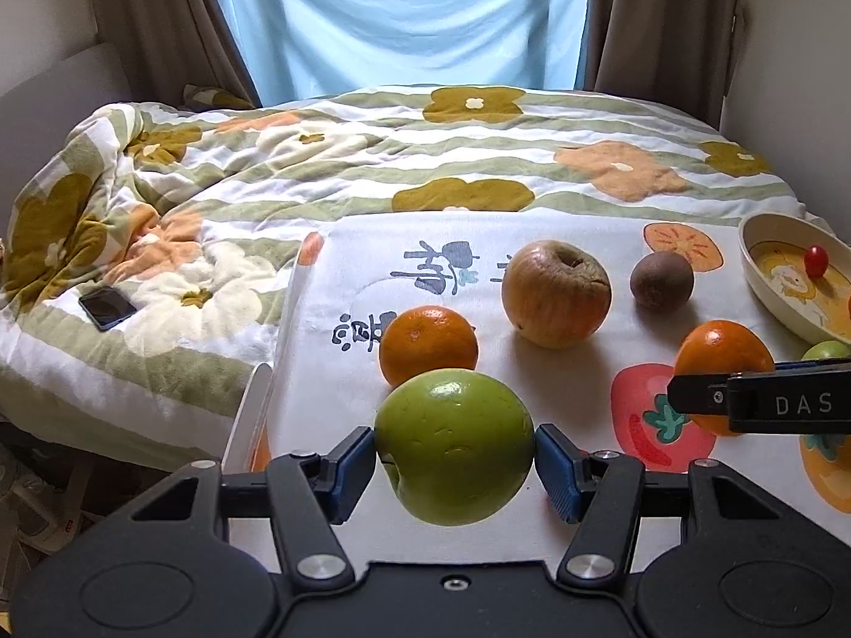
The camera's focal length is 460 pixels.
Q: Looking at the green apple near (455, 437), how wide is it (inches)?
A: 1.9 inches.
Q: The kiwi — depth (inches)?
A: 12.7 inches.
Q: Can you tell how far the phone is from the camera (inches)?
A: 24.8 inches.
